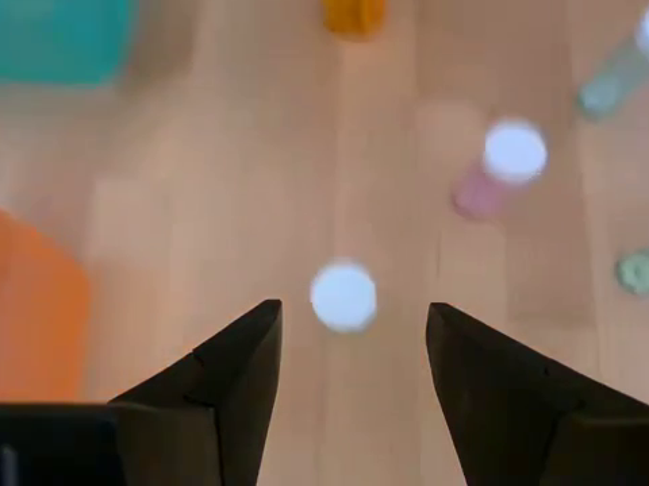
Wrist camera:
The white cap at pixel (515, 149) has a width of 0.025 m.
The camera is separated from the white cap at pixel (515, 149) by 0.185 m.
